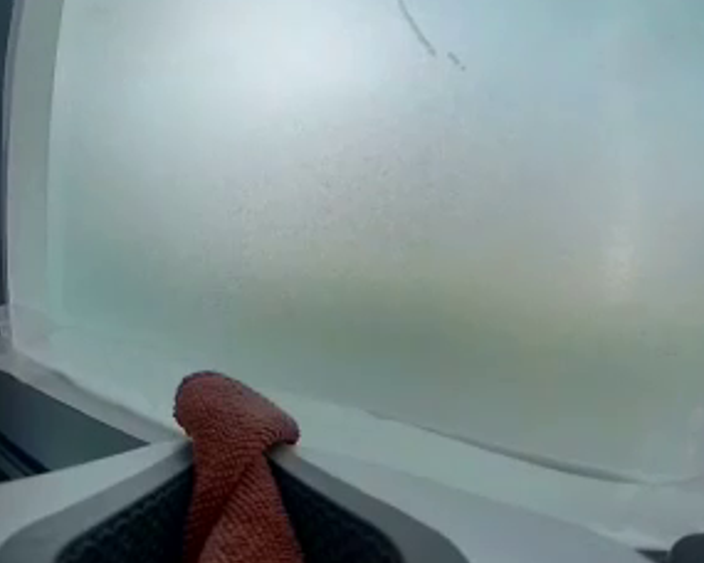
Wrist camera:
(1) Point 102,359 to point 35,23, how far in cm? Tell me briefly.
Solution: The Euclidean distance from point 102,359 to point 35,23 measures 19.6 cm.
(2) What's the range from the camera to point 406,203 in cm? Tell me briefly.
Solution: Point 406,203 appears at a camera distance of 11.5 cm.
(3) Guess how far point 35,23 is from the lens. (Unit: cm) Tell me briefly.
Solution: In camera coordinates, point 35,23 has a depth of 13.3 cm.
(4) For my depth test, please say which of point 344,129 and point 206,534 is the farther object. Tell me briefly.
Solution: Of point 344,129 and point 206,534, the one farther from the camera is point 344,129.
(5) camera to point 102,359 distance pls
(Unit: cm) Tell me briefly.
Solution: Along the camera's viewing axis, point 102,359 is 15.4 cm out.
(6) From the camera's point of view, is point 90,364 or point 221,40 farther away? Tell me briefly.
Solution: Between point 221,40 and point 90,364, the one lying at greater depth is point 90,364.
